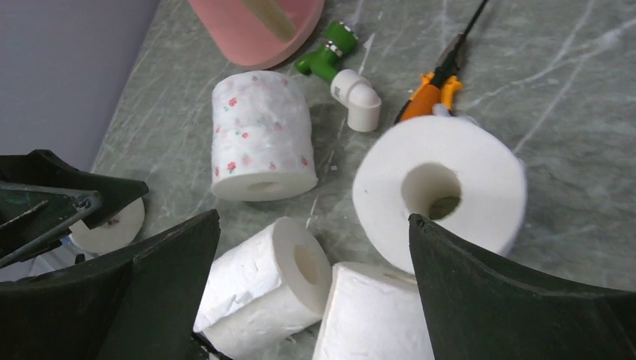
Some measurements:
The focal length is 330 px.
the rose-dotted paper towel roll at (263, 172) vs the plain embossed roll at (374, 329) nearer camera	The plain embossed roll.
the rose-dotted paper towel roll at (263, 172) physical width	10 centimetres.
distance the rose-dotted paper towel roll at (263, 172) to the plain embossed roll at (374, 329)	17 centimetres.
